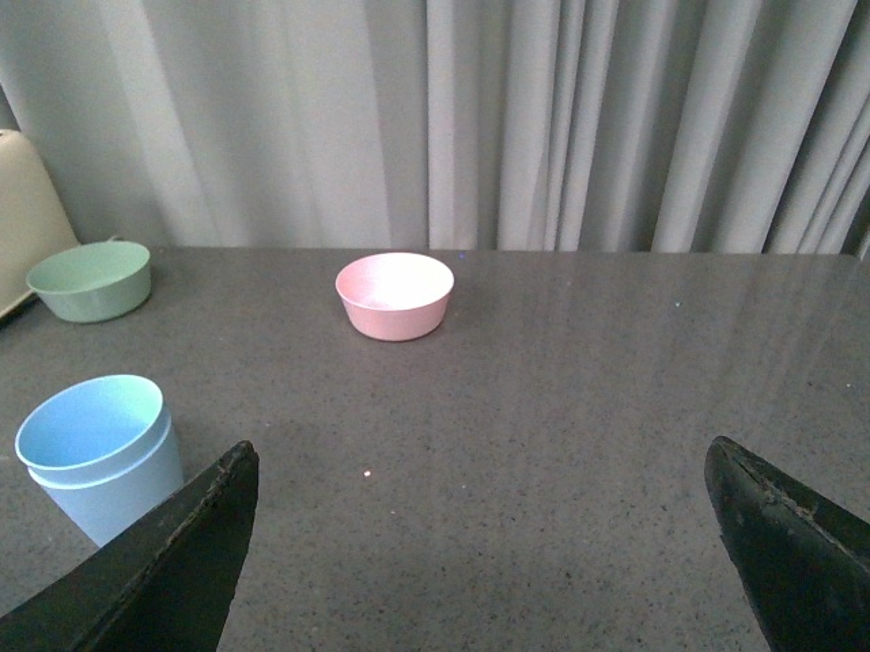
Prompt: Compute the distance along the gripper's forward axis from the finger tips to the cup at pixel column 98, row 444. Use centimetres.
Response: 19.2 cm.

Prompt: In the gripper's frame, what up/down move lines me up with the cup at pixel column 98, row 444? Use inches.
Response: Down: 6.7 in.

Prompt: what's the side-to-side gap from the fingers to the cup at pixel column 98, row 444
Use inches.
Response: Left: 9.1 in.

